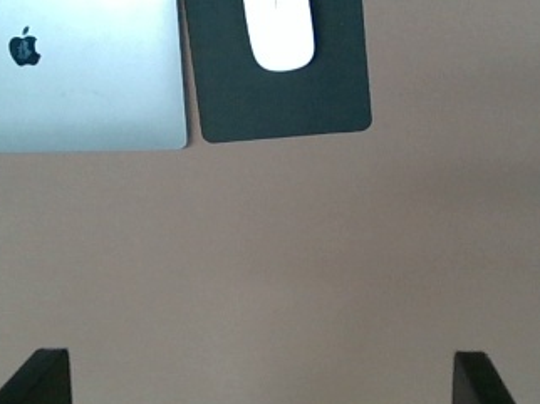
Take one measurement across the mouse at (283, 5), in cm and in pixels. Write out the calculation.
Actual size ≈ 5.8 cm
Opposite edges: (246, 11), (309, 2)
Size in pixels = sqrt((309 - 246)^2 + (11 - 2)^2) = 64 px
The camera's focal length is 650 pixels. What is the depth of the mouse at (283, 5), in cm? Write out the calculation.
Depth = focal length * actual size / size in pixels = 650 * 5.8 / 64 = 58.9 cm
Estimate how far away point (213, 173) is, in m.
0.635
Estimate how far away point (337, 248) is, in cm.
64.4
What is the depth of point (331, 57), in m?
0.604
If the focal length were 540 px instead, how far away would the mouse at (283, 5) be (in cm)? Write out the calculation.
Depth = focal length * actual size / size in pixels = 540 * 5.8 / 64 = 48.9 cm
